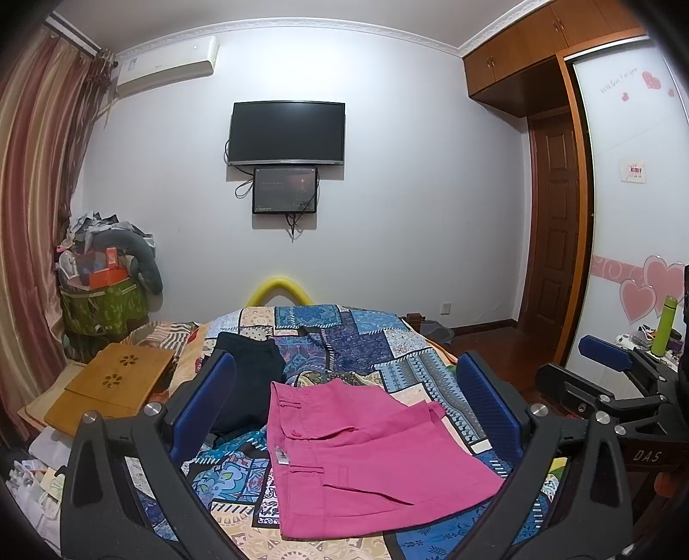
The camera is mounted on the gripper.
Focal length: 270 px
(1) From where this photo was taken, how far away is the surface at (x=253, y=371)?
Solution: 1.9 ft.
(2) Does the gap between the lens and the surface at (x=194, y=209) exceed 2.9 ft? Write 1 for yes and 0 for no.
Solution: 1
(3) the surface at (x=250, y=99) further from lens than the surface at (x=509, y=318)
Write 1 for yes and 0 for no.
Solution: 0
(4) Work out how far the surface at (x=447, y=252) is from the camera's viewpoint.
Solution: 6.2 ft.
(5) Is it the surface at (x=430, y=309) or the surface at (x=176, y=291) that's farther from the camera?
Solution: The surface at (x=430, y=309).
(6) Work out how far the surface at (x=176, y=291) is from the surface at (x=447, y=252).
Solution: 6.5 ft.
